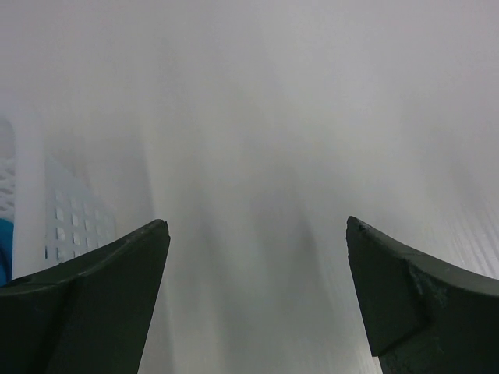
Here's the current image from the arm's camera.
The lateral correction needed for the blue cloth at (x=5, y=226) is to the left.
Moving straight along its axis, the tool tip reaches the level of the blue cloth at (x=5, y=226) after 3 centimetres.
